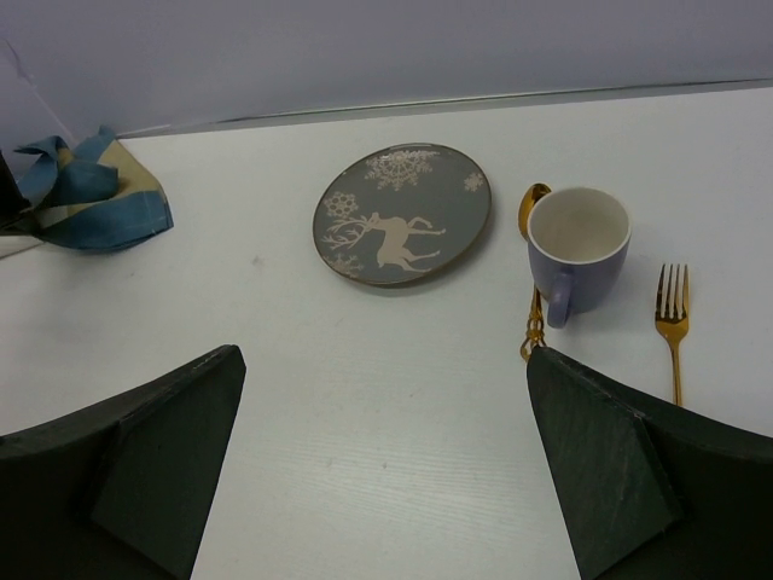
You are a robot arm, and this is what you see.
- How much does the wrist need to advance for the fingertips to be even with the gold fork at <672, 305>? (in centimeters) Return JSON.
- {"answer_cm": 19}
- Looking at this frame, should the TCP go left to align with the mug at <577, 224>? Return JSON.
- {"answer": false}
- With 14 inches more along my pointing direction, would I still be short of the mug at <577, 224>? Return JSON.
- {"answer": false}
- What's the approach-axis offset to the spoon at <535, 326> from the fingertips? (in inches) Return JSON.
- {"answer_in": 7}
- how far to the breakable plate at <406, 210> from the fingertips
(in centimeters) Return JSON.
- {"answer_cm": 43}
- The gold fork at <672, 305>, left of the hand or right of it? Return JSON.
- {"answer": "right"}
